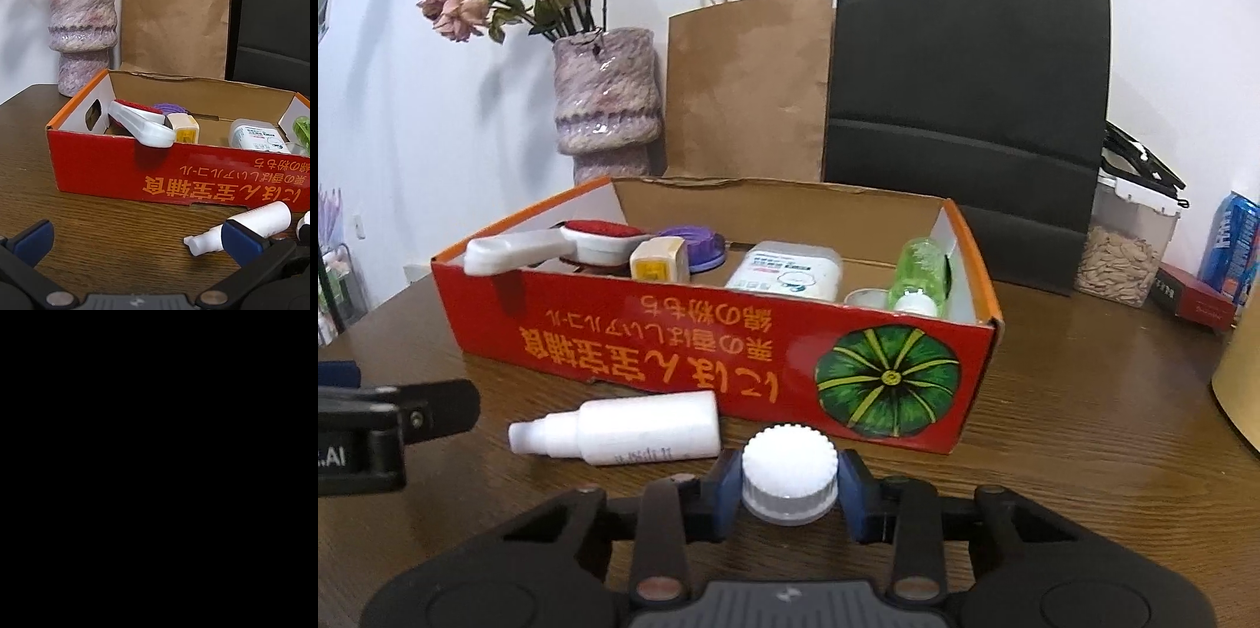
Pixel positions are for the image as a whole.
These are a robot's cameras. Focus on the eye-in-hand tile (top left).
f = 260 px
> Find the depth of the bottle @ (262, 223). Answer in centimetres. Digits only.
19.4
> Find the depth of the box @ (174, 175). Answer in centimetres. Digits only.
22.2
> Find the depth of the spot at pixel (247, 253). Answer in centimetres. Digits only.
10.6
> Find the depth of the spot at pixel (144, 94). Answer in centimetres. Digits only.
41.7
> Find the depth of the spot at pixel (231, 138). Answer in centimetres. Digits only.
32.2
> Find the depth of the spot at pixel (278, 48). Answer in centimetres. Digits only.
38.7
